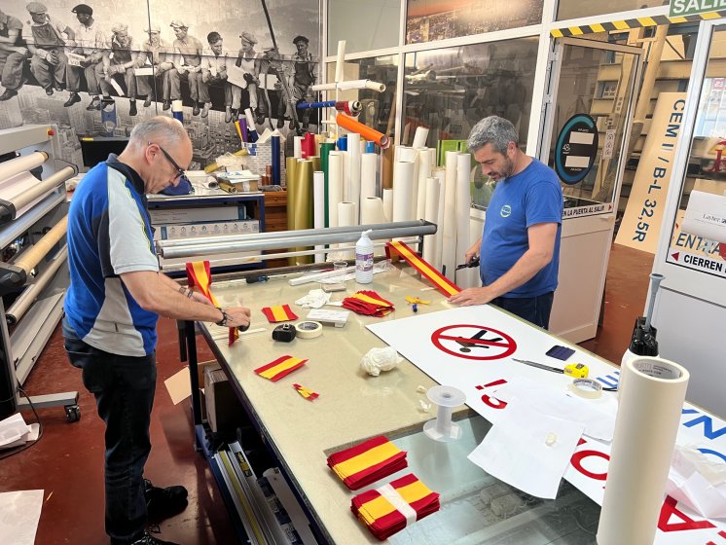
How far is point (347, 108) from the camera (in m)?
3.656
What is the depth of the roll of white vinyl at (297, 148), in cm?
447.7
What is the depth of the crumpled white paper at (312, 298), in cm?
210.8
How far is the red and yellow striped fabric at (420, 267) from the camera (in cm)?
239.1
